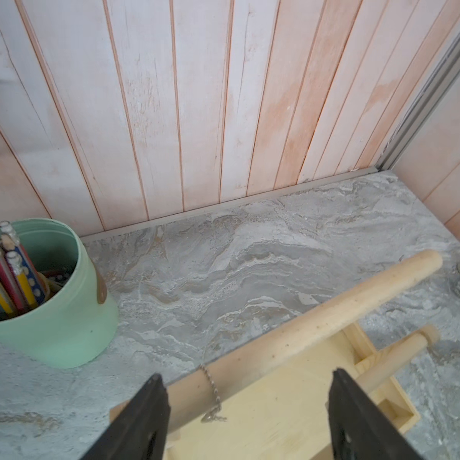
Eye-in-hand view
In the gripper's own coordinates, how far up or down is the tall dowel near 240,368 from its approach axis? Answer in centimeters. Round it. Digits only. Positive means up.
-3

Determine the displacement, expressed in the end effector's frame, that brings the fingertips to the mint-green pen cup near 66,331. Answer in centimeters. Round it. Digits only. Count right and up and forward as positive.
-18, -11, 13

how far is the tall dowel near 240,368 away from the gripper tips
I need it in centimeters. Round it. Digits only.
4

